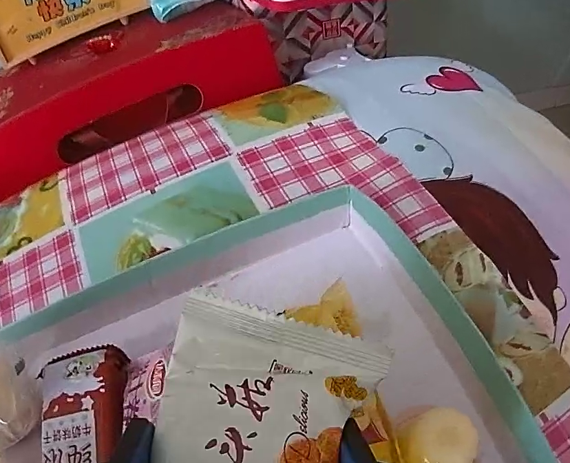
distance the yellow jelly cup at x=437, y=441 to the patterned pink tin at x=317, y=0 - 42.3 cm
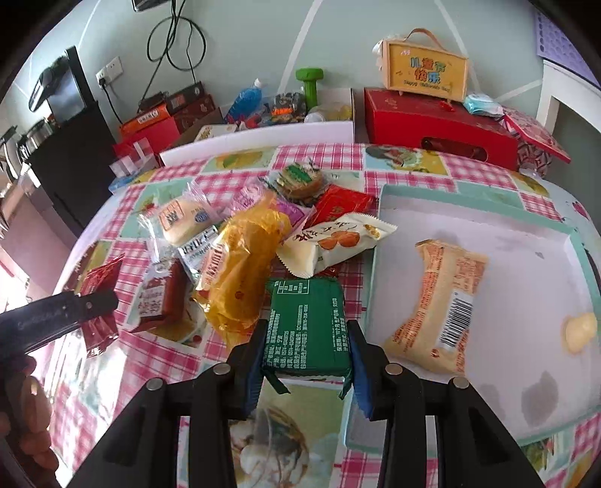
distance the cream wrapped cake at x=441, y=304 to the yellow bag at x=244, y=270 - 13.3 cm
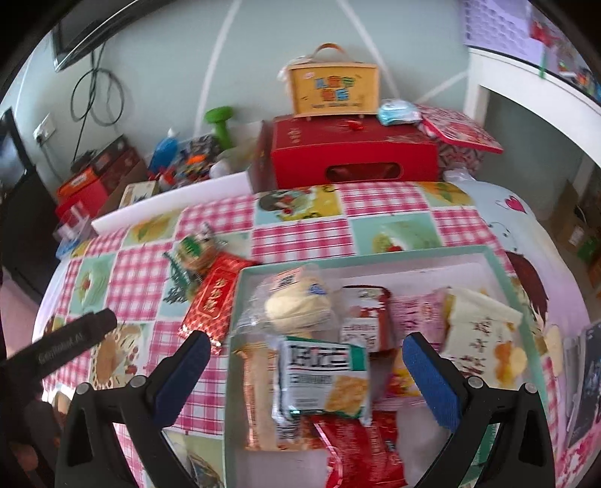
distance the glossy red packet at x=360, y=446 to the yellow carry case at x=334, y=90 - 59.2 cm
